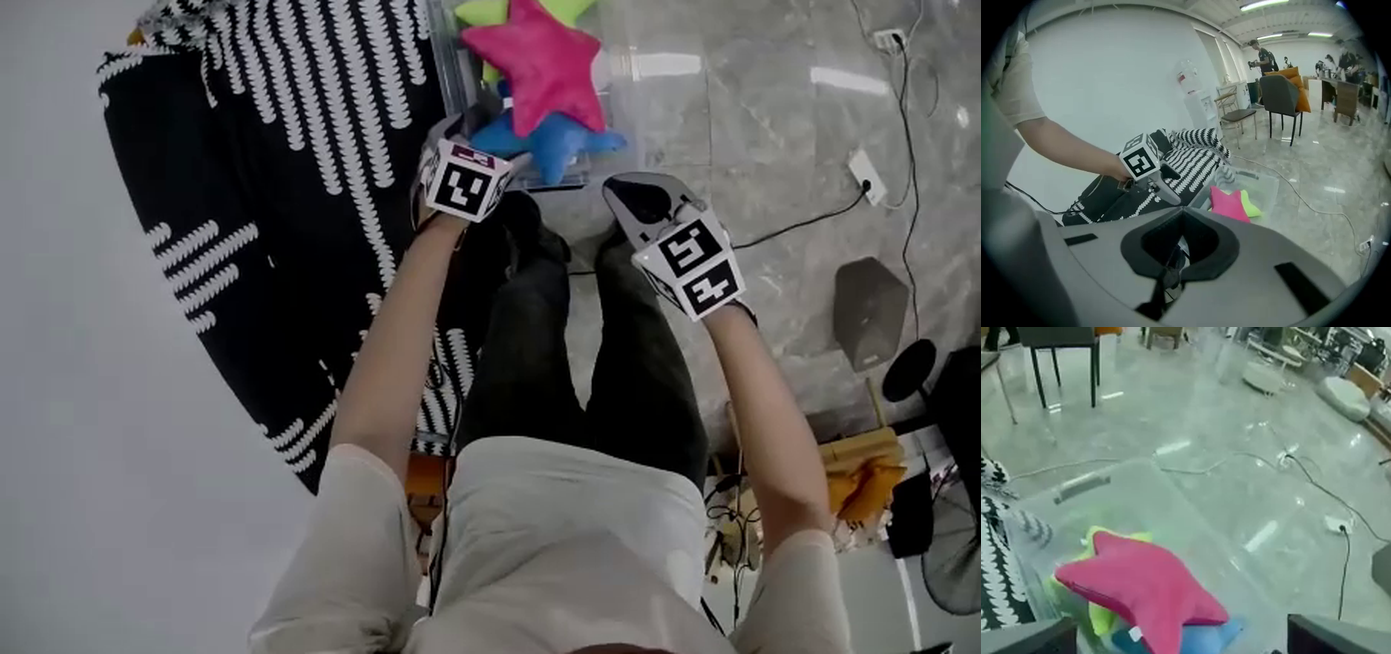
For the spot at 1070,383 and the spot at 1064,479, whose distance to the camera is larger? Reply in plain English. -> Probably the spot at 1070,383.
How far does the spot at 1293,403 sit from the spot at 1277,372? Reply in plain English. -> My estimate is 0.41 metres.
Tell me: the spot at 1026,471 or the spot at 1293,403, which is nearer the camera? Reply in plain English. -> Looks like the spot at 1026,471.
